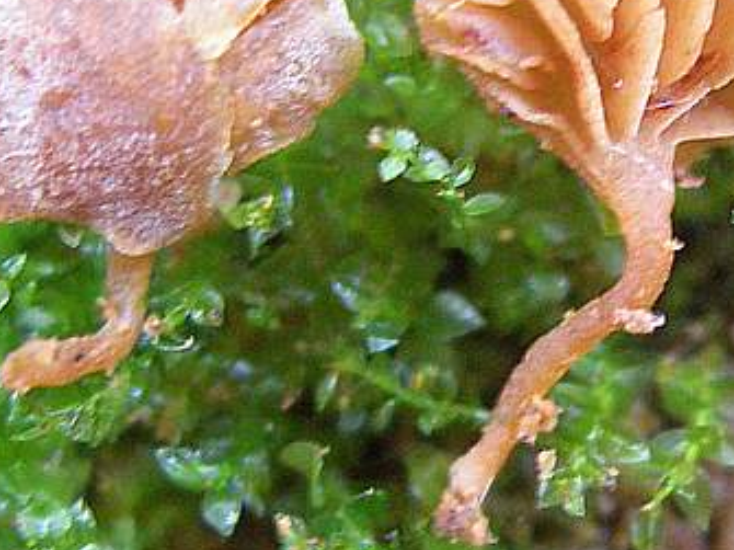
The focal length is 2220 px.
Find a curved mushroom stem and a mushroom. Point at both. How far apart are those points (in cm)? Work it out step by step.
Curved mushroom stem: pixel (575, 334), depth: about 5.3 cm
Mushroom: pixel (638, 40), depth: about 5.1 cm
Gap across the image: about 0.7 cm
Depth gap = 5.3 - 5.1 = 0.2 cm
Distance = sqrt(gap across the image^2 + depth gap^2) = sqrt(0.7^2 + 0.2^2) = 0.7 cm
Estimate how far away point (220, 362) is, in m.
0.056
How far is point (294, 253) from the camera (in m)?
0.056
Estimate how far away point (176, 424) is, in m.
0.056
